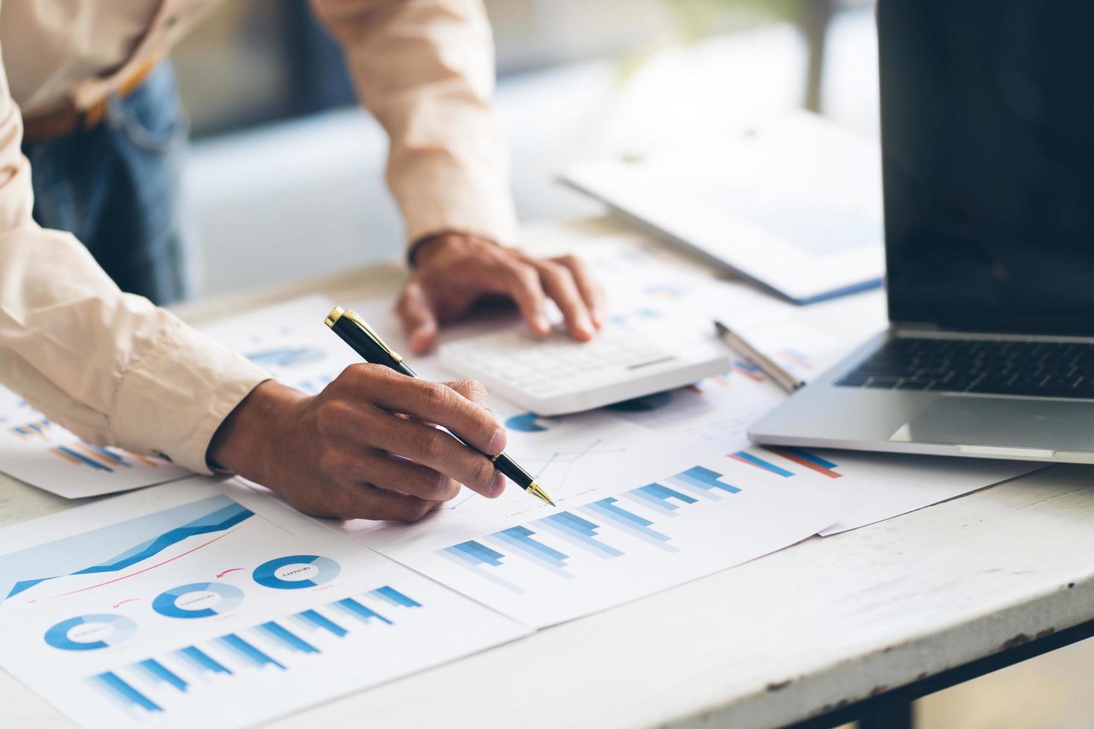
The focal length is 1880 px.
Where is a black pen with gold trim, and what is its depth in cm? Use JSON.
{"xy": [398, 365], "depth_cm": 87.4}
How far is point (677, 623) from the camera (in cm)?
74.9
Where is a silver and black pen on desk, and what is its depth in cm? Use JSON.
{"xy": [758, 358], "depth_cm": 99.4}
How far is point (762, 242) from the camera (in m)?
1.159
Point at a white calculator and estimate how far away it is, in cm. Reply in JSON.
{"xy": [583, 365], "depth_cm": 97.0}
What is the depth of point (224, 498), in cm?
88.1
